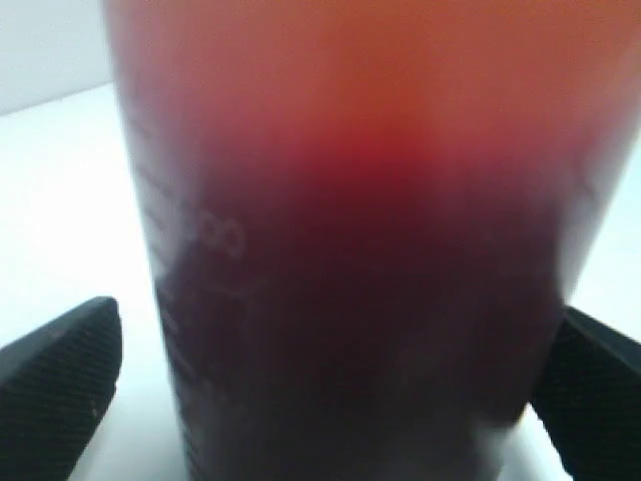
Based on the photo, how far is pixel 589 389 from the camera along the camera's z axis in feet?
0.278

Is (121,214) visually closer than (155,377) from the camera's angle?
No

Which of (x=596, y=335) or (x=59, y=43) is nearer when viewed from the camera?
(x=596, y=335)

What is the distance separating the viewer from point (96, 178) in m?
0.217

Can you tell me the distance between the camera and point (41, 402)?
0.257ft

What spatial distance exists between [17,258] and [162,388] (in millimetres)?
82

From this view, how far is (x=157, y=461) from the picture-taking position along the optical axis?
116mm

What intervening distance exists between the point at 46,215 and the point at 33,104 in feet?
0.401

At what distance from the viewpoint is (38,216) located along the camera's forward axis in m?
0.194

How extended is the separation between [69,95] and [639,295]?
0.297 m

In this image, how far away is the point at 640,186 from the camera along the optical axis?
8.65 inches

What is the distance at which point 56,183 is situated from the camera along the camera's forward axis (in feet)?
0.698

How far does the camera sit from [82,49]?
0.996 ft

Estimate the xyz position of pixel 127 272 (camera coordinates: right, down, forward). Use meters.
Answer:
(-0.065, 0.018, 0.168)

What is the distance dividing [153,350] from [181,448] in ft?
0.107

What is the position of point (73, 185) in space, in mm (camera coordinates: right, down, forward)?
(-105, -14, 212)

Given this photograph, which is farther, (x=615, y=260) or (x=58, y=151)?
(x=58, y=151)
